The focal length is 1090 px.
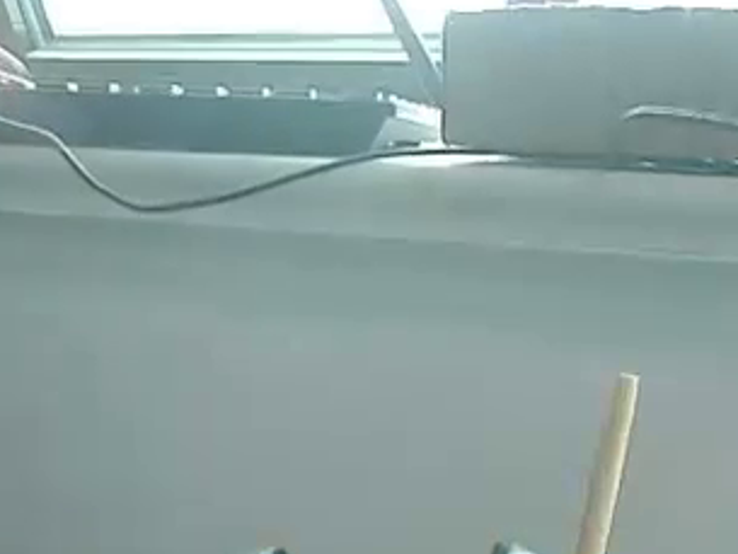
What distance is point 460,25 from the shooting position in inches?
15.19

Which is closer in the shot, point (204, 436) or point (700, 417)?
point (700, 417)

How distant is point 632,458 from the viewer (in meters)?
0.421

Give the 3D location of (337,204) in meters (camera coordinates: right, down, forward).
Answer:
(-0.012, -0.027, 0.415)

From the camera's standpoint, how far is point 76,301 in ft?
1.667

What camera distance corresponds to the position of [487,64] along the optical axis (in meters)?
0.387

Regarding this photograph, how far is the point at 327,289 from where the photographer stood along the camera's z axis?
18.08 inches

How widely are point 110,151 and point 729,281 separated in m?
0.242

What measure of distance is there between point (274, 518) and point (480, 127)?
0.674 feet

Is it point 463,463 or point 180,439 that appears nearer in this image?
point 463,463

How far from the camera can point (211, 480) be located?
19.56 inches

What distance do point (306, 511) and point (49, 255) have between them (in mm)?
169

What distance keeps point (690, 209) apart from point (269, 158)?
0.153 meters

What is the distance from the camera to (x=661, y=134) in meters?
0.368

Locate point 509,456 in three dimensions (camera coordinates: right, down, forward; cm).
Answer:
(5.7, 7.3, 44.1)

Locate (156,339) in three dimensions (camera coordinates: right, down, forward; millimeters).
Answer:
(-97, 29, 495)

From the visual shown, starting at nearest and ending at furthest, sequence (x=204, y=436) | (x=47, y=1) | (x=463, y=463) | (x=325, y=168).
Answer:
(x=325, y=168) < (x=463, y=463) < (x=204, y=436) < (x=47, y=1)

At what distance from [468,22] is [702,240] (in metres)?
0.110

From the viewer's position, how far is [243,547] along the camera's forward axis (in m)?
0.496

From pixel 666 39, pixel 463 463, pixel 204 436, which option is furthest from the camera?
pixel 204 436

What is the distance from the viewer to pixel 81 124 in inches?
17.52

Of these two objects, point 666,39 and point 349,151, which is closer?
point 666,39

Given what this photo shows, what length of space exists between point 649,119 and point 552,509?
163 mm
